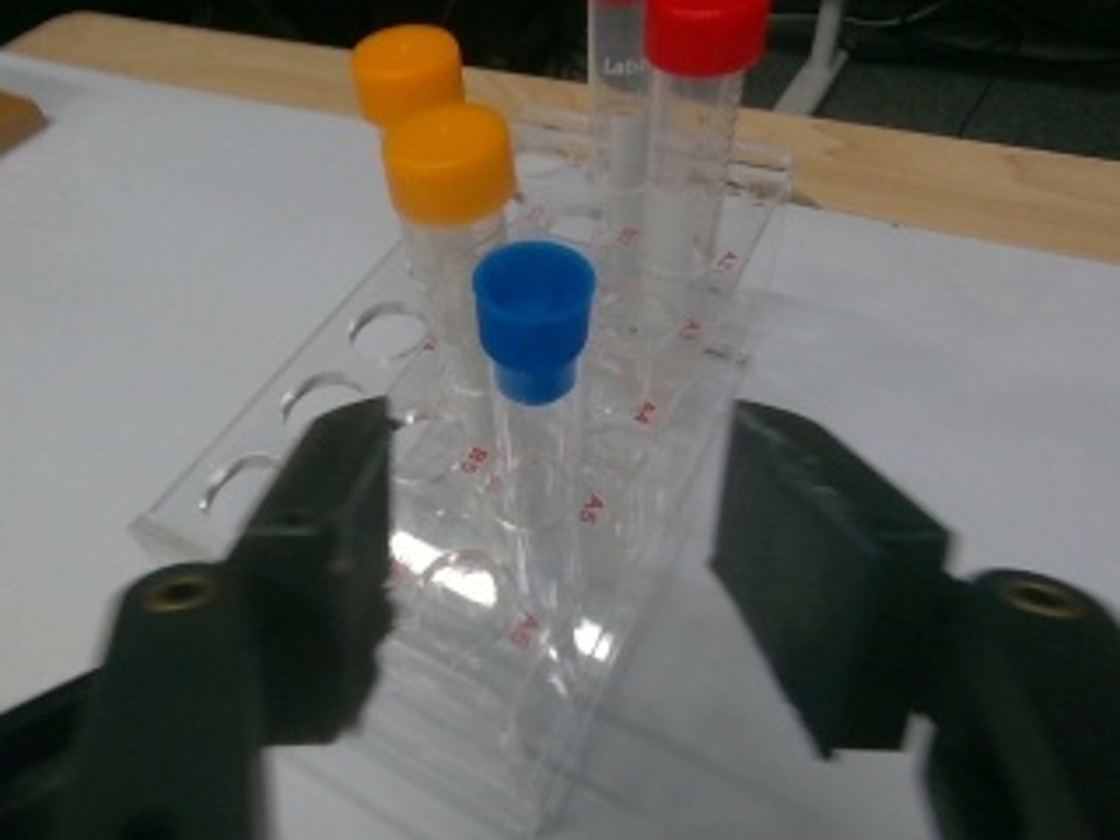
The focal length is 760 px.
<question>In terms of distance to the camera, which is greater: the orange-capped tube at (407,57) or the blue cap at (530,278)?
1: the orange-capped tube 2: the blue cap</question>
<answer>1: the orange-capped tube</answer>
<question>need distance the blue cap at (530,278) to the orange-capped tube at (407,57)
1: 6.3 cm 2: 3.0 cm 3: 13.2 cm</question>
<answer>1: 6.3 cm</answer>
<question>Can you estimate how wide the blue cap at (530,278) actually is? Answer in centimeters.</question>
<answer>1.4 cm</answer>
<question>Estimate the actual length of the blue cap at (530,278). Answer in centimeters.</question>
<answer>2.3 cm</answer>
